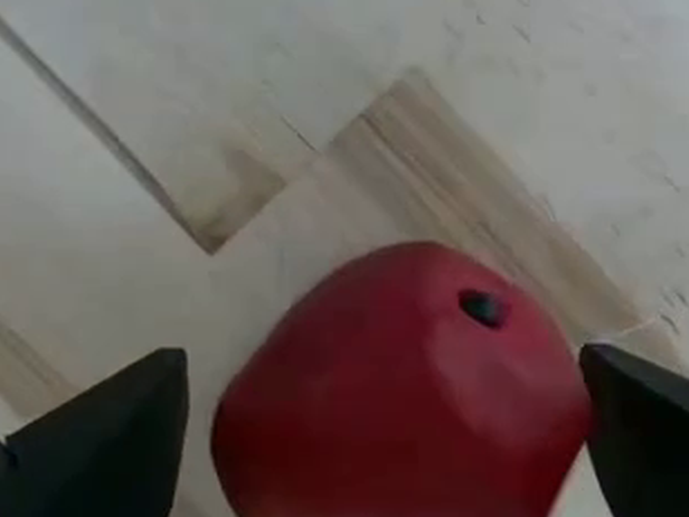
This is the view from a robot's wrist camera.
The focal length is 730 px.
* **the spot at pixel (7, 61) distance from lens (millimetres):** 114
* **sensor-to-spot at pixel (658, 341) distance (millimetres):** 114
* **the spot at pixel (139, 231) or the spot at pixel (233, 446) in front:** spot at pixel (233, 446)
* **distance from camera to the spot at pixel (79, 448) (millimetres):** 72
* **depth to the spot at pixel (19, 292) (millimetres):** 119
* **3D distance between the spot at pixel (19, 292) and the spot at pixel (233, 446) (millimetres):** 54
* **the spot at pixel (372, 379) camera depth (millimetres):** 79
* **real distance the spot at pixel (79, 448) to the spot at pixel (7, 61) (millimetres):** 70
